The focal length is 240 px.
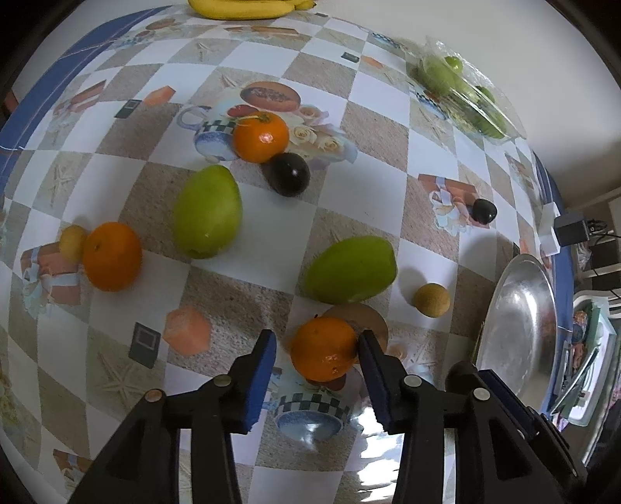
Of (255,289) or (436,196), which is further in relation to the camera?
(436,196)

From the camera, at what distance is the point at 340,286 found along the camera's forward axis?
12.6 centimetres

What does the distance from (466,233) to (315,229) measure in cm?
15.1

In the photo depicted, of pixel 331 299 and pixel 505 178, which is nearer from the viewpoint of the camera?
pixel 331 299

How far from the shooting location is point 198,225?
0.104 metres

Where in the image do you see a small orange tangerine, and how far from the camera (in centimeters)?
(324, 348), 11.3 centimeters

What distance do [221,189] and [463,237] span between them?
204 mm

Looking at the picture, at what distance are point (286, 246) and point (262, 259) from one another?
0.017 metres

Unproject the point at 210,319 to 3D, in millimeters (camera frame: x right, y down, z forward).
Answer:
(-61, 27, 129)

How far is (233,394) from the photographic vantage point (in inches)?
2.91

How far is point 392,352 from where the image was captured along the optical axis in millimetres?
157

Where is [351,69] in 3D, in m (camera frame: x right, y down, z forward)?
(0.041, -0.224, 0.189)

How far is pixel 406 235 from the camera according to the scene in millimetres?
173

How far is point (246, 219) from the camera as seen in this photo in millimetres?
143

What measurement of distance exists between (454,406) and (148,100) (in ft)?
0.951

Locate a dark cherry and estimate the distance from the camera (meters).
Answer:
(289,173), 0.132 meters

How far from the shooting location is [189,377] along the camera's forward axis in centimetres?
11.9

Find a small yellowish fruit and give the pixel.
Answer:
(73, 242)

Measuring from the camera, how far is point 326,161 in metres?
0.163

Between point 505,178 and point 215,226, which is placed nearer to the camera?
point 215,226

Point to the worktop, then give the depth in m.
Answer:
[295,74], 0.170 m
